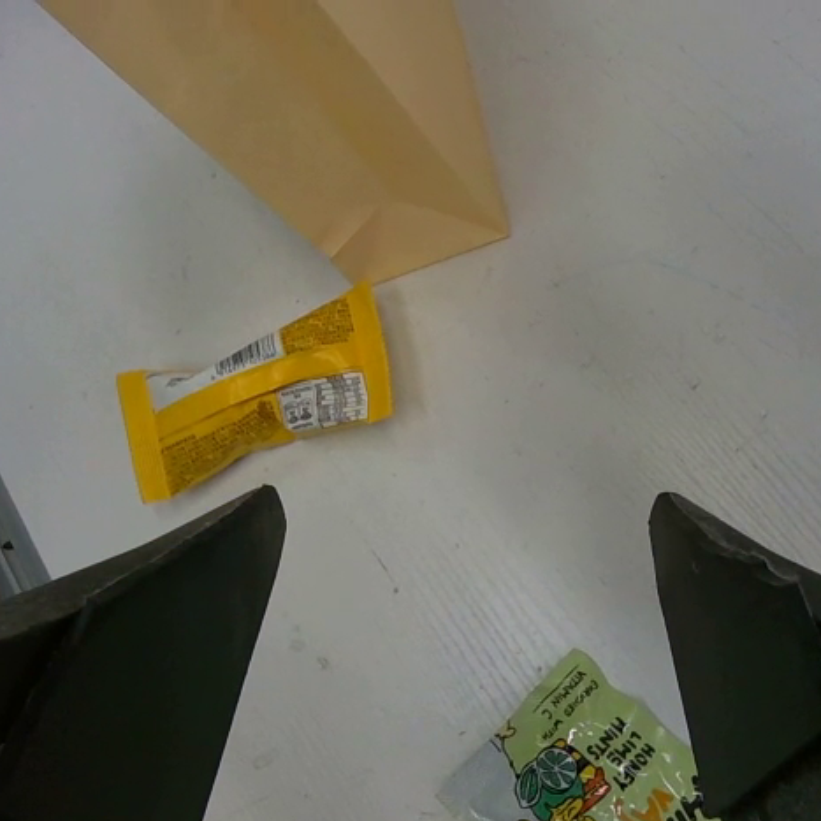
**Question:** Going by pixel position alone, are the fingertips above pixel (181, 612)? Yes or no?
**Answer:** Yes.

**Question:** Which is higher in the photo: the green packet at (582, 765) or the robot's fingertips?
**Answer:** In the photo, the robot's fingertips appear higher than the green packet at (582, 765).

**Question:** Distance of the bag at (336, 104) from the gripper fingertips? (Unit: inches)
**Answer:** Around 6.4 inches, I'd say.

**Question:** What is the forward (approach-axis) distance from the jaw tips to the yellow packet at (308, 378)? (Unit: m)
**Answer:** That'd be 0.134 metres.

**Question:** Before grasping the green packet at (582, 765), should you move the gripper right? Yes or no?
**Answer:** yes

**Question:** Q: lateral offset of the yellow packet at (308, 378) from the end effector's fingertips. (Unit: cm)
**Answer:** Something like 7.9 centimetres left.

